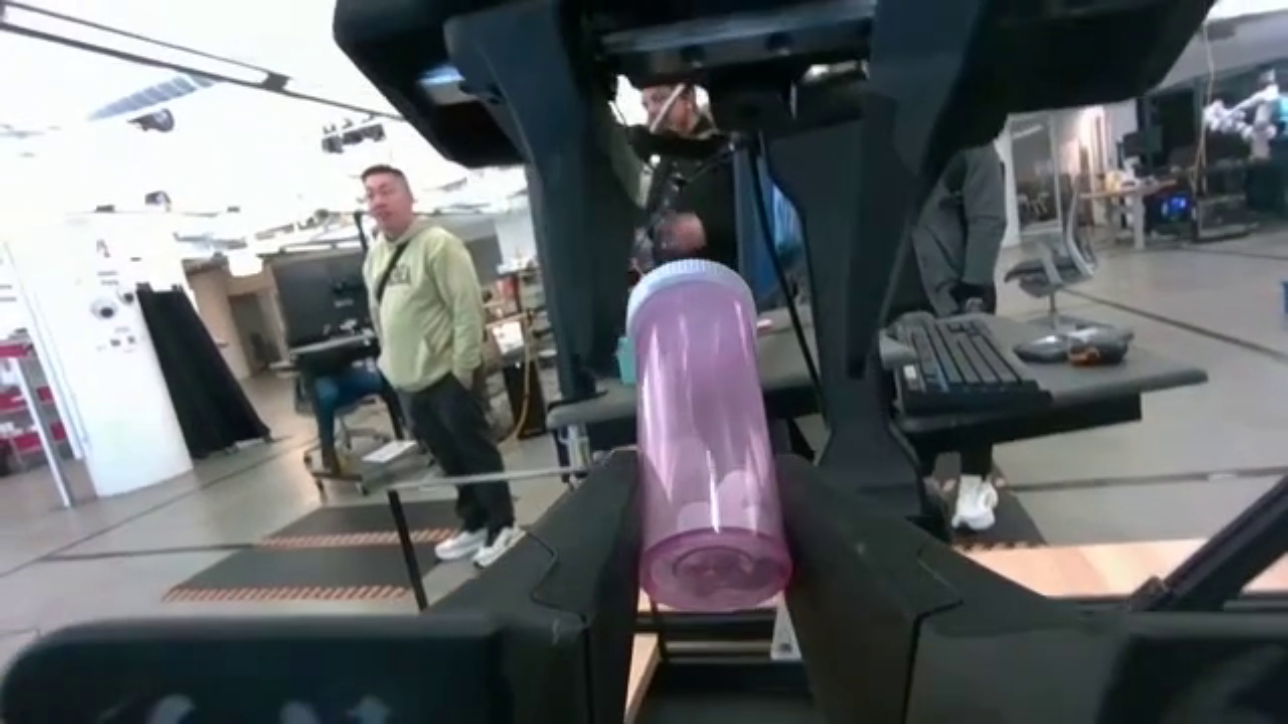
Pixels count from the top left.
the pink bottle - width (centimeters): 2
